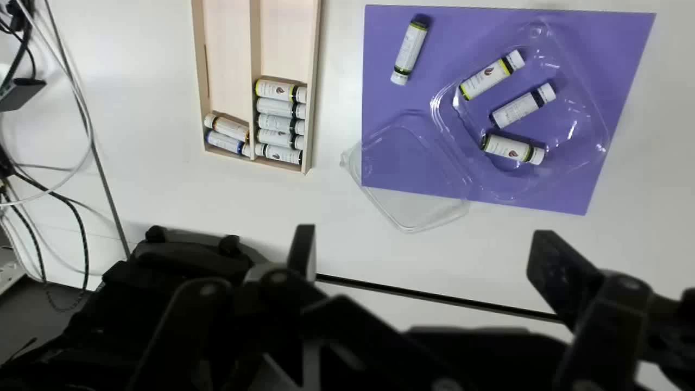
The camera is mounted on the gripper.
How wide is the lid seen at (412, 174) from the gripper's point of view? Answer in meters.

Looks like 0.140 meters.

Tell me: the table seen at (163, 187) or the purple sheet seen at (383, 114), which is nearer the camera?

It's the purple sheet.

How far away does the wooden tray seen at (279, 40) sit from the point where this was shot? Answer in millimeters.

556 millimeters, roughly.

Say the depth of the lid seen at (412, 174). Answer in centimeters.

60.6 centimeters or so.

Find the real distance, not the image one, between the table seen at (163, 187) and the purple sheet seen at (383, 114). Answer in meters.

My estimate is 0.438 meters.

